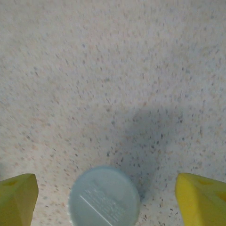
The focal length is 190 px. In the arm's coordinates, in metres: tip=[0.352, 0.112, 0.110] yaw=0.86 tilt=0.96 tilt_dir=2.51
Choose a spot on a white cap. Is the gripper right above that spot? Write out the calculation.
White cap: at (104, 197)
Going straight down, the gripper lands at: (109, 187)
Offset right in the image ≈ -0.003 m
Offset up in the image ≈ -0.006 m
Image right, in the arm's axes = (cos(yaw), sin(yaw)) = (cos(0.86), sin(0.86)) = (0.652, 0.758)
Image up, in the arm's axes = (-sin(yaw), cos(yaw)) = (-0.758, 0.652)
Move = offset right × image right + offset up × image up = -0.003 × (0.652, 0.758) + (-0.006) × (-0.758, 0.652) = (0.003, -0.006) m
Target = tip + move = (0.352, 0.112) + (0.003, -0.006) = (0.355, 0.106) m
Length of the move = √(0.003² + (-0.006)²) = 0.007 m
Lined up (within 0.02 m)? 0.007 < 0.02, so yes
